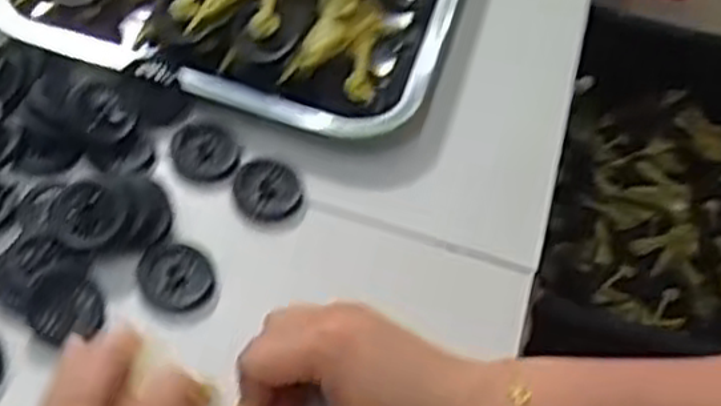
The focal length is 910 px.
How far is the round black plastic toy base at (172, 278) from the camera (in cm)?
44.5
